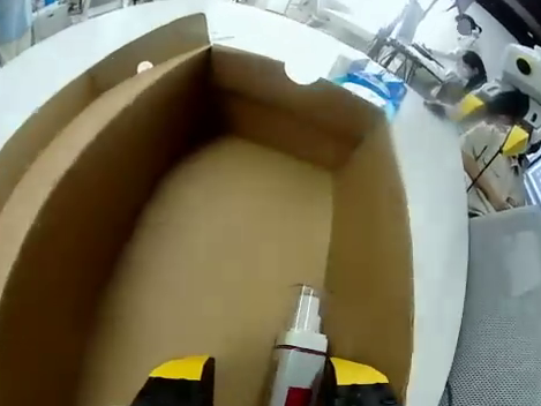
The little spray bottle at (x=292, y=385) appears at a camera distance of 102 millimetres.
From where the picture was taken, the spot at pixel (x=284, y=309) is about 152 millimetres away.
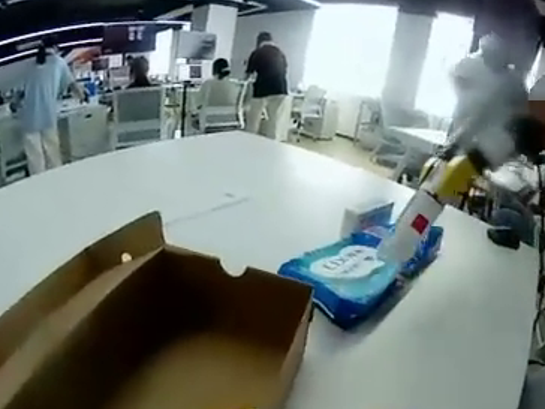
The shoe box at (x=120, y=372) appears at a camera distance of 243 millimetres.
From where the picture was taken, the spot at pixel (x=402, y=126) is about 2528 millimetres away.
